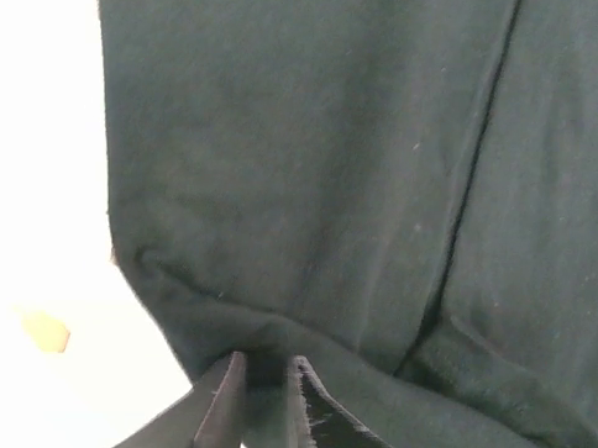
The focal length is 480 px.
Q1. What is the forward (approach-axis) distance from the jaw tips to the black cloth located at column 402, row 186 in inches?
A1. 1.7in

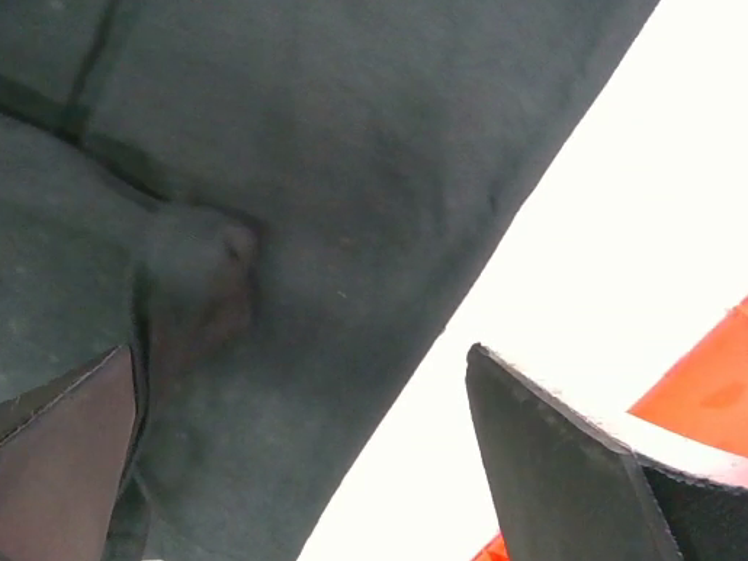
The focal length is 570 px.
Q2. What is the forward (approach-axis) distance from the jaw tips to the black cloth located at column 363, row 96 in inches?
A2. 2.5in

